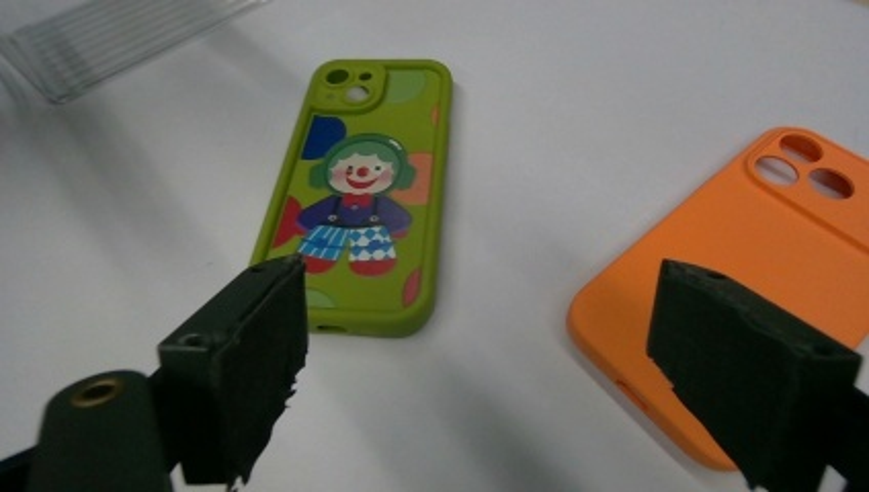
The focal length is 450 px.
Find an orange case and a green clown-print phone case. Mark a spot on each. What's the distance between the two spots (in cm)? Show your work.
Orange case: at (771, 226), depth ~ 17.6 cm
Green clown-print phone case: at (357, 197), depth ~ 19.5 cm
Offset across the image ~ 16.8 cm
Depth offset = 19.5 - 17.6 = 1.9 cm
Distance = sqrt(offset across the image**2 + depth offset**2) = sqrt(16.8**2 + 1.9**2) = 16.9 cm
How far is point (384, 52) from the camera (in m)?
0.266
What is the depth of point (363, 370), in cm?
16.6
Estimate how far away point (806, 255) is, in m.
0.168
